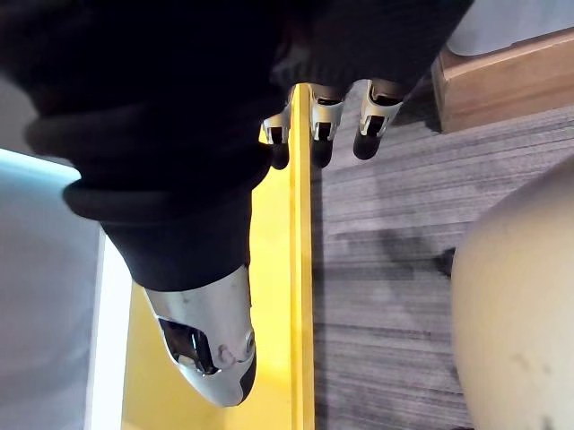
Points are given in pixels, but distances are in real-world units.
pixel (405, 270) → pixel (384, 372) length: 0.213 metres
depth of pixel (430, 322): 0.533 metres
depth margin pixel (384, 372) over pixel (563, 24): 0.251 metres
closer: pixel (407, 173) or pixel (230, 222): pixel (230, 222)
